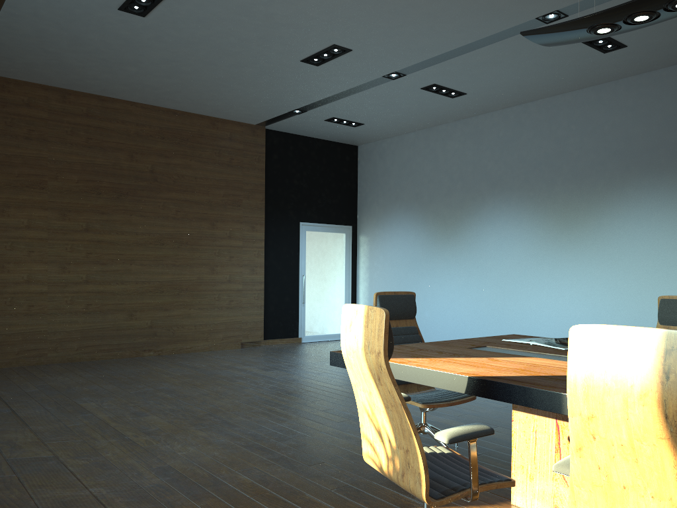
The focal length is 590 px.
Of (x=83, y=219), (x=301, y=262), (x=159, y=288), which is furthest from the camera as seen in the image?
(x=301, y=262)

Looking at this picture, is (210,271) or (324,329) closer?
(210,271)

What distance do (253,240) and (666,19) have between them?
7.51 metres

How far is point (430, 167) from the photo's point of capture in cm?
981

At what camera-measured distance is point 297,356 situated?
28.8 feet

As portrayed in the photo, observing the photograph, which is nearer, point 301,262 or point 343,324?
point 343,324

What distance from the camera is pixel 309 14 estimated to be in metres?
5.59

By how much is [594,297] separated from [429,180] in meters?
3.43

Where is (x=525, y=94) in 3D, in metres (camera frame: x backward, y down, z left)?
(-7.96, -2.54, -2.55)

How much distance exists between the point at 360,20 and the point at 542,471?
4.50 meters

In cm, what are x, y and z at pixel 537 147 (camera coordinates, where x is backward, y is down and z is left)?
(-823, -188, -279)

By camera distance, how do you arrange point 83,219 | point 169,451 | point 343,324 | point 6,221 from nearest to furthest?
point 343,324, point 169,451, point 6,221, point 83,219

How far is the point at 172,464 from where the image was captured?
12.5 ft

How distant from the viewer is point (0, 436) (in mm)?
4391

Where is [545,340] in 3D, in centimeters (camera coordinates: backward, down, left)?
(-380, 39, -134)

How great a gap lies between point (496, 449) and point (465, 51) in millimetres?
4394

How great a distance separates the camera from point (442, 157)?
9.60 metres

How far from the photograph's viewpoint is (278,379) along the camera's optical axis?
689cm

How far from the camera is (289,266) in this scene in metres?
10.3

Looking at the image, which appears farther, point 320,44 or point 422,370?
point 320,44

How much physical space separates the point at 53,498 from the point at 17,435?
1493 mm

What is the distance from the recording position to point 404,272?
10.3 metres

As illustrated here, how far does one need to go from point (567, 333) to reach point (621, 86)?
3216mm
